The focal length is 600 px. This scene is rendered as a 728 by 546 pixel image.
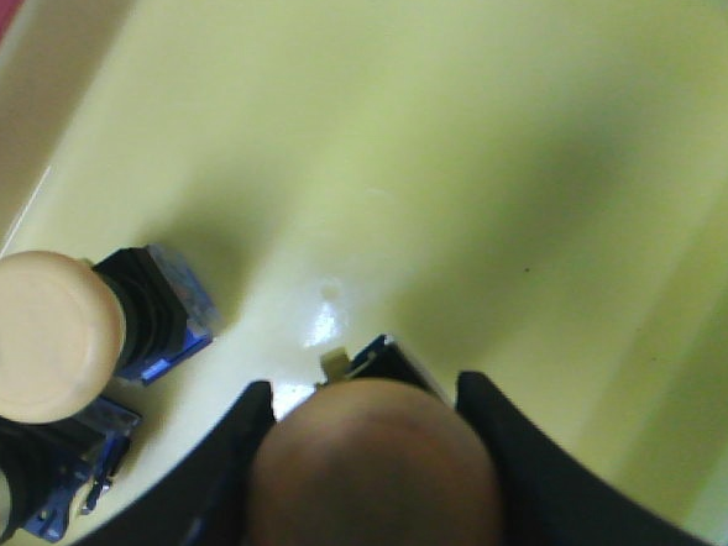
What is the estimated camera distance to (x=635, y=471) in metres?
0.19

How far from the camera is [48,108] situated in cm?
21.1

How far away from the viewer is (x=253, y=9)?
208mm

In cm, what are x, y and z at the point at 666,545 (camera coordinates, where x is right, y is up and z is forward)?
(3.1, -2.8, 6.3)

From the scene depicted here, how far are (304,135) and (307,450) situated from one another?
14.2 centimetres

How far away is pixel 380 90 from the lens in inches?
8.06

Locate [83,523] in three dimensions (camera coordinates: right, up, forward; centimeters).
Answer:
(-9.6, -8.6, 21.3)

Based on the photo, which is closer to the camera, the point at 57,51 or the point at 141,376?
the point at 141,376

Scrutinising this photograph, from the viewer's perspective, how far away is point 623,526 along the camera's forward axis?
67 millimetres

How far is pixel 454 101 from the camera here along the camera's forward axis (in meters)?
0.20

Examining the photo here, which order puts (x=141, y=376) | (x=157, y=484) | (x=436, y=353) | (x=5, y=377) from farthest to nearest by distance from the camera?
(x=436, y=353) > (x=141, y=376) > (x=5, y=377) > (x=157, y=484)

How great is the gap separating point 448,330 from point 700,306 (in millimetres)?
79

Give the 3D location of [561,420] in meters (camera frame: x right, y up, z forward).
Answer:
(0.064, -0.048, 0.197)

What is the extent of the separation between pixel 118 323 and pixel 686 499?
17.1 cm

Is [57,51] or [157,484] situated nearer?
[157,484]

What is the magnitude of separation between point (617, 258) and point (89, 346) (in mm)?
156

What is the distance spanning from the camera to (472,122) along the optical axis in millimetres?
202

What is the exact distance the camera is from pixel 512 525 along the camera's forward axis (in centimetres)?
8.0

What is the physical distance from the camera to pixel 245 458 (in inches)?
3.44

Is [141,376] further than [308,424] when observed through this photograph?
Yes

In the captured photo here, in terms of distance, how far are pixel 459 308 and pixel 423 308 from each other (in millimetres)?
12

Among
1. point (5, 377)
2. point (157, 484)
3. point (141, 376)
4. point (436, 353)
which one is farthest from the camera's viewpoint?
point (436, 353)
